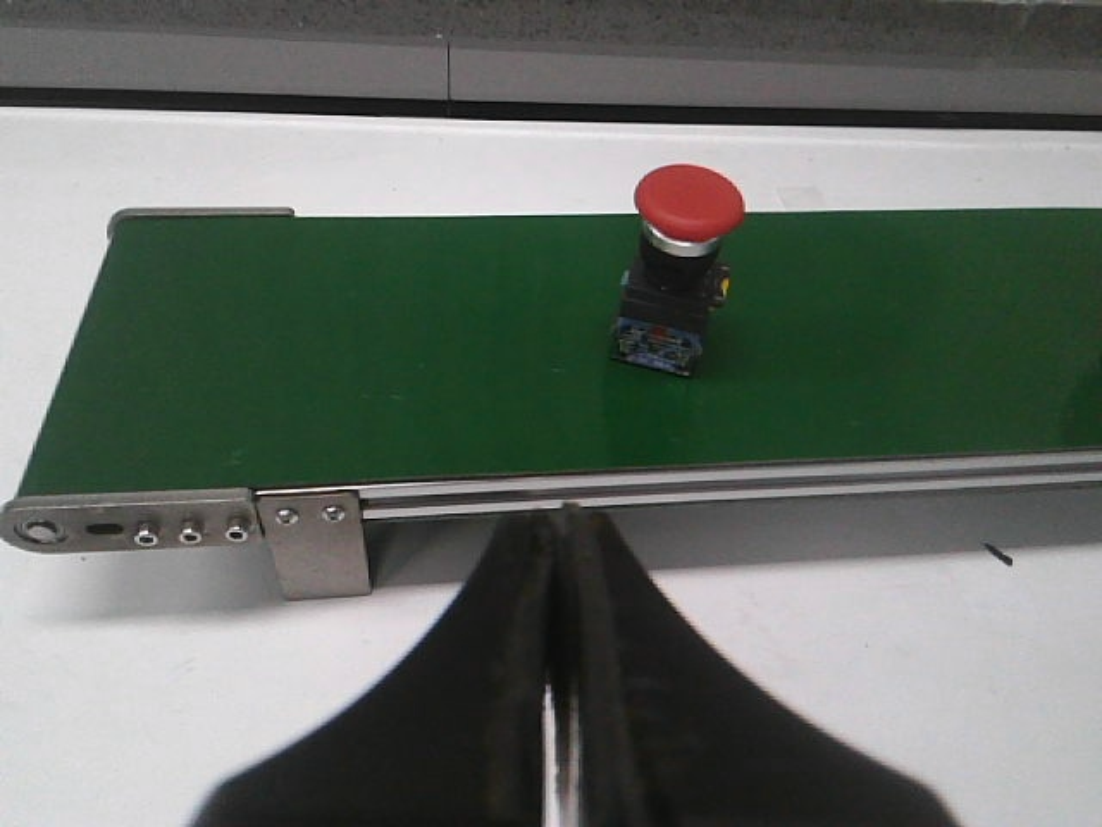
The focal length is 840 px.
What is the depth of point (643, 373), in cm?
33.3
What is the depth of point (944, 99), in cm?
61.1
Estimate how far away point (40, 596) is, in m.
0.33
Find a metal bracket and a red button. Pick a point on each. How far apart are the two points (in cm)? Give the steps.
Metal bracket: at (312, 529), depth ≈ 29.7 cm
Red button: at (682, 198), depth ≈ 28.0 cm
Offset in the image plane ≈ 17.0 cm
Depth offset = 29.7 − 28.0 = 1.7 cm
Straight-line distance = √(offset in the image plane² + depth offset²) = √(17.0² + 1.7²) = 17.1 cm
